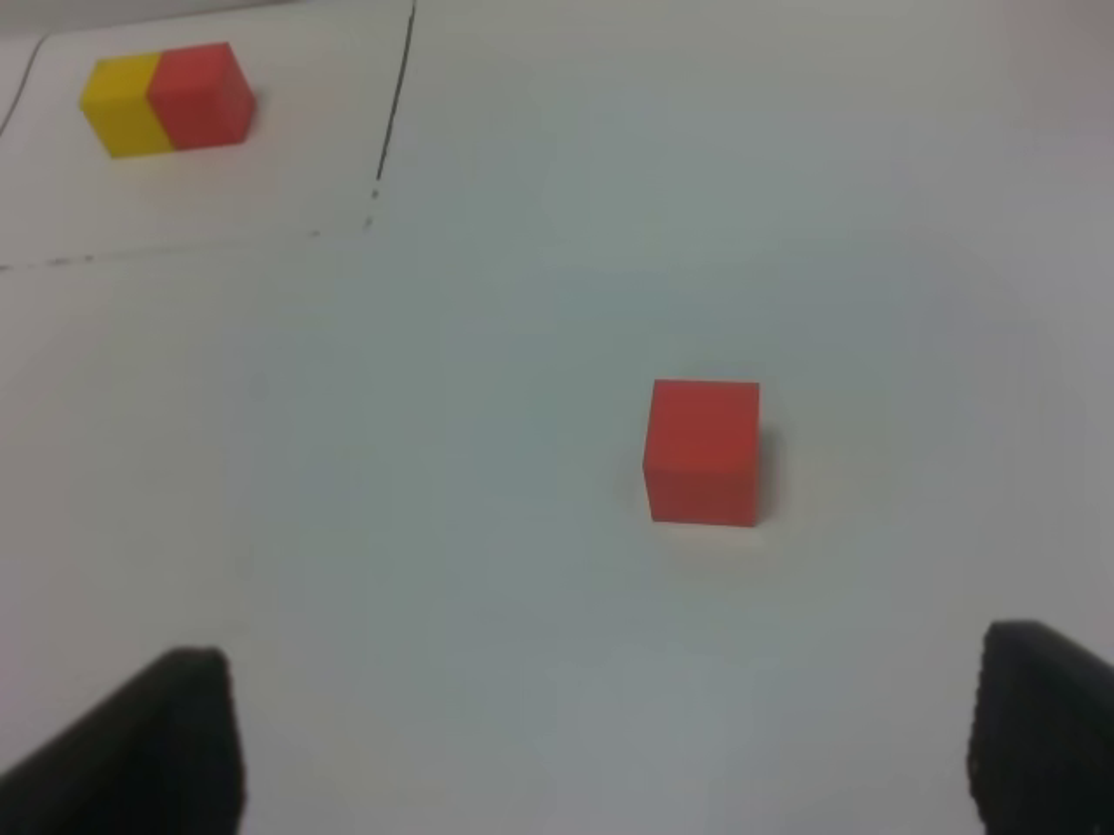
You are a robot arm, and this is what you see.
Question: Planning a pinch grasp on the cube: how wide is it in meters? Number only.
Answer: 0.040

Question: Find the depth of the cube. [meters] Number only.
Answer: 0.372

